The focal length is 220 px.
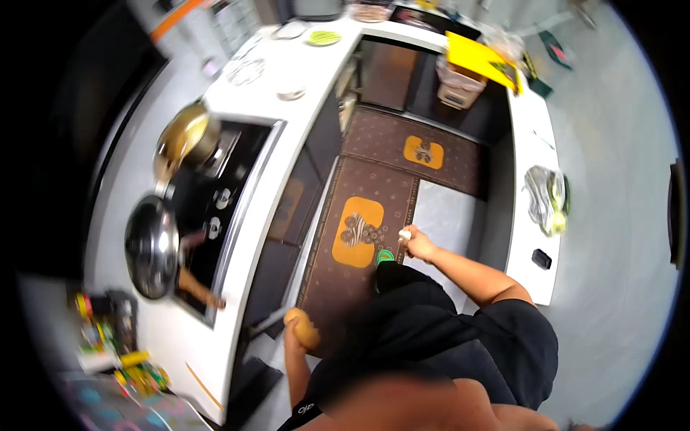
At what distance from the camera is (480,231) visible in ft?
4.246

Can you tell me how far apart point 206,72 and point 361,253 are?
131.2 cm

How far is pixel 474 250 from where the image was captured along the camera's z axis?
1243 millimetres

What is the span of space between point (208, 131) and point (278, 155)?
0.845 ft

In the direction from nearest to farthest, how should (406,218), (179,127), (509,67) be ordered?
1. (179,127)
2. (509,67)
3. (406,218)

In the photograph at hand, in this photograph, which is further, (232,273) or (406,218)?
(406,218)

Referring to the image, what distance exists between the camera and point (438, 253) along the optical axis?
1.474 feet

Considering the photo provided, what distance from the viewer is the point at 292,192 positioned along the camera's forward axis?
1473 millimetres

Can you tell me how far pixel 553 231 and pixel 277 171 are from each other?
1014mm

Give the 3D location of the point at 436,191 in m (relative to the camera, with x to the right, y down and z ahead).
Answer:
(0.610, -0.160, 1.417)

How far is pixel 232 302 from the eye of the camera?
24.80 inches

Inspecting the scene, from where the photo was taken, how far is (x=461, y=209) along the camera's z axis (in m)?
1.366

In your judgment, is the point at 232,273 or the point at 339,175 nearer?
the point at 232,273

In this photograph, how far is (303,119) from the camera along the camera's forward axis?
734 mm

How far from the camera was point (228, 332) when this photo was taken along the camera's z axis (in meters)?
0.588

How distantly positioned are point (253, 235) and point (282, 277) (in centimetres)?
74.2

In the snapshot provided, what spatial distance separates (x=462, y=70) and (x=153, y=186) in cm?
160.8

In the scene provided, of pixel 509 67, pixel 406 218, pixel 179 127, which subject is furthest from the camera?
pixel 406 218

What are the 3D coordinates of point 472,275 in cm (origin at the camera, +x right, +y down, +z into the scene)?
(24.9, 12.0, 37.8)

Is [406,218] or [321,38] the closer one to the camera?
[321,38]

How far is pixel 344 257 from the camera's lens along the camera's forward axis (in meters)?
1.331

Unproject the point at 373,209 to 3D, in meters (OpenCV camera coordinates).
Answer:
(0.167, -0.033, 1.400)

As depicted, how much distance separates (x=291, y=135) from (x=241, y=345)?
30.67 inches
